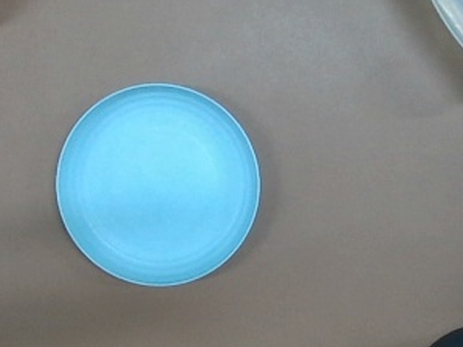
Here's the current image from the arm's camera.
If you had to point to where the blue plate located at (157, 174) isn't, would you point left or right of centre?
right
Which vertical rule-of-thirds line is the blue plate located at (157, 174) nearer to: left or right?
left
